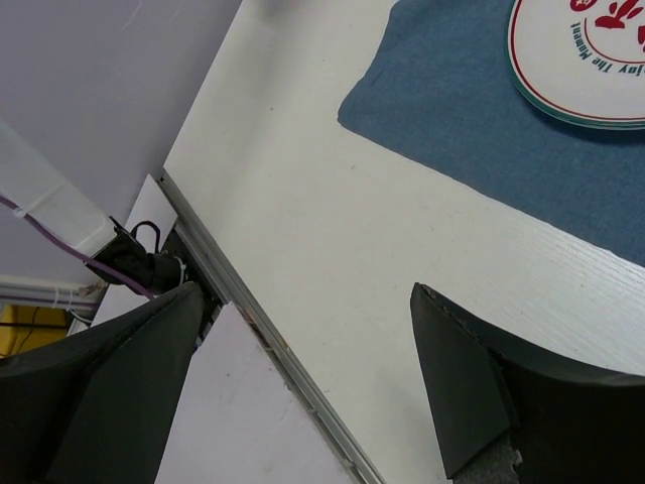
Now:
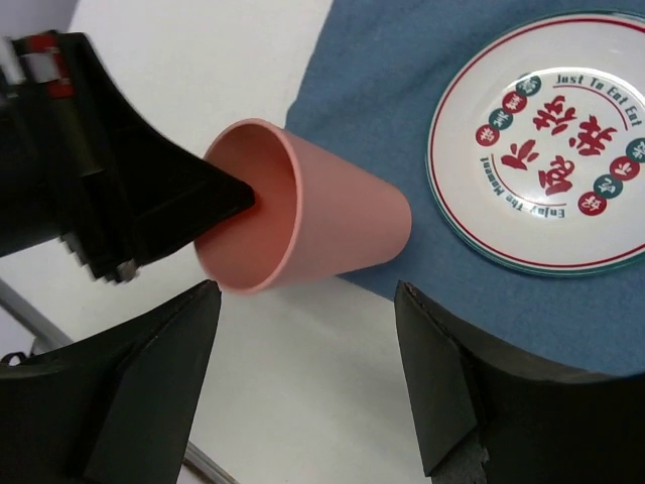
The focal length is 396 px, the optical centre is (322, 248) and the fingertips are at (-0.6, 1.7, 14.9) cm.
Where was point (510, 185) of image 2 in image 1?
[600, 47]
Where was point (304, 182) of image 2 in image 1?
out of view
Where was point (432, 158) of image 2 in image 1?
[513, 34]
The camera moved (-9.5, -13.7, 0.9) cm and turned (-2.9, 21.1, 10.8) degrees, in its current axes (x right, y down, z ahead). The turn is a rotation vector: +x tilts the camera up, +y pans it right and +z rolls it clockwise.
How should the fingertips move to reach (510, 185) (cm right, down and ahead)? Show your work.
Match in image 1: (600, 47)
Lens distortion: small
With the camera's turn undone = (600, 47) rotated by (2.9, -21.1, -10.8) degrees = (389, 22)
Parallax in y = 22 − 185 = -163 px
Pixels from centre = 22 − 248 = -226 px
Depth = (focal length × move down − pixels from centre × move ahead) ÷ parallax = (396 × (-13.7) − (-226) × 0.9) ÷ (-163) = (-5425.2 − (-203.4)) ÷ (-163) = -5221.8 ÷ (-163) = 32.0 cm
Right of the camera = (x − centre x) × depth ÷ focal length = (510 − 322) × 32.0 ÷ 396 = 15.2 cm
Down from the camera = (y − centre y) × depth ÷ focal length = (185 − 248) × 32.0 ÷ 396 = -5.1 cm
From the fingertips = (right, down, depth) − fingertips = (15.2, -5.1, 32.0) − (-0.6, 1.7, 14.9) = (15.8, -6.8, 17.1) cm
Between the fingers? no
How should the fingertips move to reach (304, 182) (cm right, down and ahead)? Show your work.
Match in image 1: out of view, so can't triangulate
Depth by eye ≈ 17.5 cm
Right of the camera = (x − centre x) × depth ÷ focal length = (304 − 322) × 17.5 ÷ 396 = -0.8 cm
Down from the camera = (y − centre y) × depth ÷ focal length = (182 − 248) × 17.5 ÷ 396 = -2.9 cm
From the fingertips = (right, down, depth) − fingertips = (-0.8, -2.9, 17.5) − (-0.6, 1.7, 14.9) = (-0.2, -4.6, 2.6) cm
Between the fingers? no
